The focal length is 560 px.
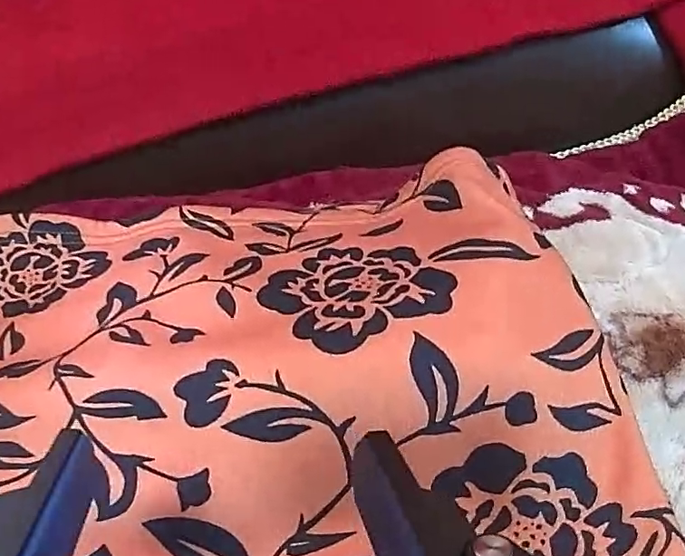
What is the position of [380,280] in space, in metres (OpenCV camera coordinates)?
(0.016, 0.001, 0.229)

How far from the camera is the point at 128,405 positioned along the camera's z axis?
0.614ft

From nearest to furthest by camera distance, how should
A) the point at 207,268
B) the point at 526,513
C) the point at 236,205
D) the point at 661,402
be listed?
the point at 526,513
the point at 661,402
the point at 207,268
the point at 236,205

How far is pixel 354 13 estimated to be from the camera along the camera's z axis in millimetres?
370

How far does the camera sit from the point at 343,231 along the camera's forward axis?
278mm

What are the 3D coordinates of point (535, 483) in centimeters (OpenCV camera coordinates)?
(6.3, 6.3, 16.0)

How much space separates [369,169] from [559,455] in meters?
0.253

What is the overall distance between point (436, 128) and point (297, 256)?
0.183 m

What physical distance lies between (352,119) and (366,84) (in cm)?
2.8

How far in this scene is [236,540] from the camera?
0.504 ft

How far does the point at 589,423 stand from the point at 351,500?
85mm

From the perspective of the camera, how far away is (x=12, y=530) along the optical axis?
73 millimetres

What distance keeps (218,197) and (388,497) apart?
0.302 meters

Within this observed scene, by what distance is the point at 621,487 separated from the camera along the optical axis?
0.510 ft

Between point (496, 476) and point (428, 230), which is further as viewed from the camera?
point (428, 230)

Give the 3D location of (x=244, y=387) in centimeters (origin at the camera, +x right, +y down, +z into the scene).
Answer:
(-3.4, 3.8, 18.9)

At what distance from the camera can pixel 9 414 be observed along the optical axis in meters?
0.180

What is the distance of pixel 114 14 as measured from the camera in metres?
0.374

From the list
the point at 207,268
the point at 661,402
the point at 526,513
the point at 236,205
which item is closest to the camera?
the point at 526,513

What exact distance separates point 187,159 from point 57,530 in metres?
0.337

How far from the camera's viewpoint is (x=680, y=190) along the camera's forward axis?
0.340 metres

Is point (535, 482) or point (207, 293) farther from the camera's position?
point (207, 293)

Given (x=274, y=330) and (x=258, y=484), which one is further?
(x=274, y=330)
